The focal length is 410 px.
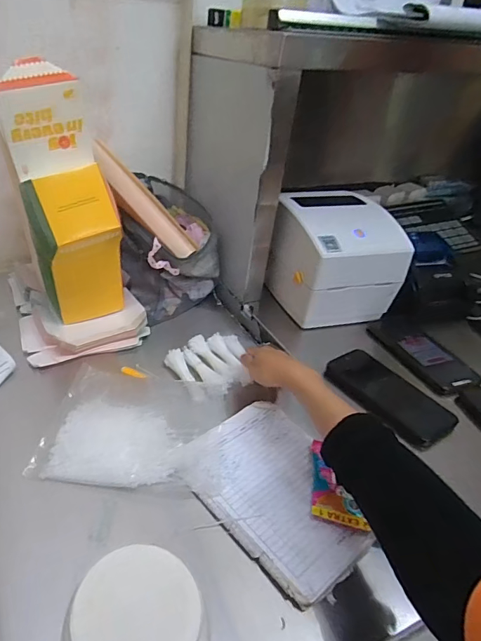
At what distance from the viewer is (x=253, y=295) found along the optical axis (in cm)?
76.2

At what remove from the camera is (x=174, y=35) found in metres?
0.743

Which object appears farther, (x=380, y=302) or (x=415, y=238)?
(x=415, y=238)

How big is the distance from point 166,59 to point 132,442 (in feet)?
2.255

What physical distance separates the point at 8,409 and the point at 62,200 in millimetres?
412

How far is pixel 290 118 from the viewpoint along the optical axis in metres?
0.614

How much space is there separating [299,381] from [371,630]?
293mm

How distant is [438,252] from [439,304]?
0.099 metres

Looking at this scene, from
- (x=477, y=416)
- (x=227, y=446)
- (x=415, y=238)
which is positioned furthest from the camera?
(x=415, y=238)

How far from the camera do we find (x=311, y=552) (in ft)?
1.368

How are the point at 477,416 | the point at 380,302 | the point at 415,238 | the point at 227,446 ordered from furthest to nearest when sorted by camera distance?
the point at 415,238 > the point at 380,302 > the point at 477,416 > the point at 227,446

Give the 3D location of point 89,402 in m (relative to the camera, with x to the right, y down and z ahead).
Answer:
(-0.208, 0.112, 0.535)

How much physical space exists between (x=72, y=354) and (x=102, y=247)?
17.3 centimetres

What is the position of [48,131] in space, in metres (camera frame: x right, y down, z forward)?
(-0.254, -0.247, 0.521)

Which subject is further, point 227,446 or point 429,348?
point 429,348

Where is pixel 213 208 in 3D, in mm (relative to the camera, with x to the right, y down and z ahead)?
(-59, -215, 809)

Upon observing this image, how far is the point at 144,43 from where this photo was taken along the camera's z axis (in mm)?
734

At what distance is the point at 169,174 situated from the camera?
866 millimetres

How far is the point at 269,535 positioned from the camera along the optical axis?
426 mm

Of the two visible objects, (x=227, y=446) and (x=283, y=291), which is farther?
(x=283, y=291)

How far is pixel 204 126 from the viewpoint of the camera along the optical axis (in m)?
0.784

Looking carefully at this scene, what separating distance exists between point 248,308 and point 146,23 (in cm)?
52.7

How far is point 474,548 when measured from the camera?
12.89 inches
